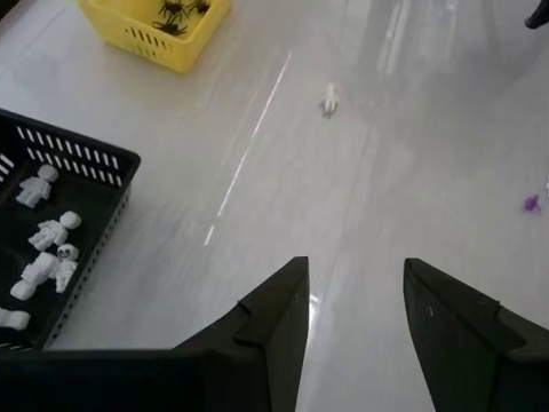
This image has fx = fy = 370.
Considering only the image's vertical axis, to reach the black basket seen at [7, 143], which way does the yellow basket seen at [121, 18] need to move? Down.
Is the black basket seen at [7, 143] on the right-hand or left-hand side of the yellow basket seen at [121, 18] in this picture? Left.
